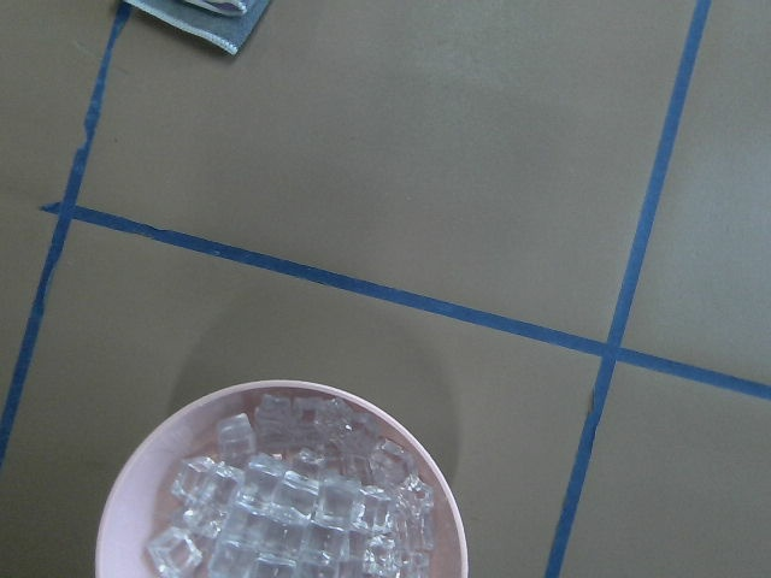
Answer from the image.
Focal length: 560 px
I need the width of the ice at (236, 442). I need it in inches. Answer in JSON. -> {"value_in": 0.9}
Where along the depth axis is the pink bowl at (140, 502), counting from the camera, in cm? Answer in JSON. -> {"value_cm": 33.2}
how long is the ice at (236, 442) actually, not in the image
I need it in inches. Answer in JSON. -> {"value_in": 1.3}
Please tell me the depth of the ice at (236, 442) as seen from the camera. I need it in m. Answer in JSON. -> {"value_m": 0.354}
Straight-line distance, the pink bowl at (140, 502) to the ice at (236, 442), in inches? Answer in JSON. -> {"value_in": 2.5}
